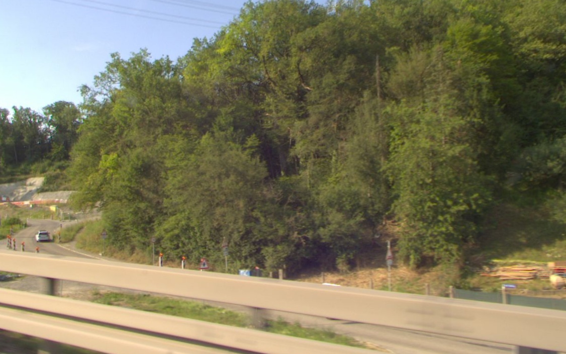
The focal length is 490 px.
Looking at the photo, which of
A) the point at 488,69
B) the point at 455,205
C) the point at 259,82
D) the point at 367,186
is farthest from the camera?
the point at 259,82

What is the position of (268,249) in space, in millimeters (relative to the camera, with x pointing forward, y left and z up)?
(38599, 1247, -5441)

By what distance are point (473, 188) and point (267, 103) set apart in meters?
29.1

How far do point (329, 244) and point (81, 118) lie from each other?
4270cm

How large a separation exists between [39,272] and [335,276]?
2598cm

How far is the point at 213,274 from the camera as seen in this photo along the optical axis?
136 ft

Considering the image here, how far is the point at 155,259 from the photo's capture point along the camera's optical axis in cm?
4810

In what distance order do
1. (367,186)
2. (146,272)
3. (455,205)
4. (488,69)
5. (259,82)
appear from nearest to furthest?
(455,205) → (367,186) → (146,272) → (488,69) → (259,82)

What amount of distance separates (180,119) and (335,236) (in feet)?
91.9

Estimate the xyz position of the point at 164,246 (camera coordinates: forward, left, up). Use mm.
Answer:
(46439, 11401, -6343)

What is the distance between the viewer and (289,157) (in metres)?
57.8

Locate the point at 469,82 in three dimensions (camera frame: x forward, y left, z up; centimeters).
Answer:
(4399, -1592, 783)

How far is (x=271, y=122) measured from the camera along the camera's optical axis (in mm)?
62441

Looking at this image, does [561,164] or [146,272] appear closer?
[561,164]

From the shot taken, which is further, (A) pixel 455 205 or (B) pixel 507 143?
(B) pixel 507 143

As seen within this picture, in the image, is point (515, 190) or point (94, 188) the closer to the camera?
point (515, 190)

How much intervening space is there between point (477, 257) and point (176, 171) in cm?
2613

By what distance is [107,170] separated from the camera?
71825mm

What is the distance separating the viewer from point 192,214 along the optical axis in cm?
4226

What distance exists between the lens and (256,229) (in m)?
38.4

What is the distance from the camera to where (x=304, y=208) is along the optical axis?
151 feet

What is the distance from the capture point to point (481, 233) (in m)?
36.5

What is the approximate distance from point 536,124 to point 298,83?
24529 mm
